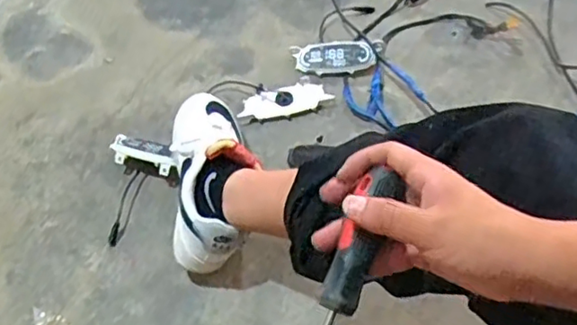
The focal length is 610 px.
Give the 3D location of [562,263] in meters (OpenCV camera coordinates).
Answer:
(0.162, 0.060, 0.361)

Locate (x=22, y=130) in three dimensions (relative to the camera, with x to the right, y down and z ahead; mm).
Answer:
(-442, -53, 1010)

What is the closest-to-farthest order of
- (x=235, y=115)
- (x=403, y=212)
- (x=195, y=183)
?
(x=403, y=212) → (x=195, y=183) → (x=235, y=115)

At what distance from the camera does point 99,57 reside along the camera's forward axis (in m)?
1.078

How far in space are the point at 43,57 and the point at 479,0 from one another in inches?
31.35

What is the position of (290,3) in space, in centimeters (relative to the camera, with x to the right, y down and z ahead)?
(0.4, -29.0, 110.9)

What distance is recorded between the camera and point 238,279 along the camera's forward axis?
0.836 metres

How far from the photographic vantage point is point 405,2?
109.6 centimetres

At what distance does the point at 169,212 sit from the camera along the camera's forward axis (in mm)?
905

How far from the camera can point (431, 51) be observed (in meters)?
1.022

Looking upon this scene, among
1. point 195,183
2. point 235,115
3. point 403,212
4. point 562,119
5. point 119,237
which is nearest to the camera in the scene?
point 403,212

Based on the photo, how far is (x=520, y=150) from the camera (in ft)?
1.636

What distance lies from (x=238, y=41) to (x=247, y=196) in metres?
0.417

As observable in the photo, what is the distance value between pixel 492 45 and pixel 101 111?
2.204 feet

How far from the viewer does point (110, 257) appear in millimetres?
863

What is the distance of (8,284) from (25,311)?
5.3 centimetres

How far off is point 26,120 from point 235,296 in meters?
0.491

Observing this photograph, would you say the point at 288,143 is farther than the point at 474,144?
Yes

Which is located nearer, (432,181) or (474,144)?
(432,181)

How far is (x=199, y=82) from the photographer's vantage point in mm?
1035

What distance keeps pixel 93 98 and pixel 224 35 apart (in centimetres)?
25.1

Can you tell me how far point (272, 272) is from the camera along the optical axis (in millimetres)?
844

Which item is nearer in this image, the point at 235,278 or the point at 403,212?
the point at 403,212
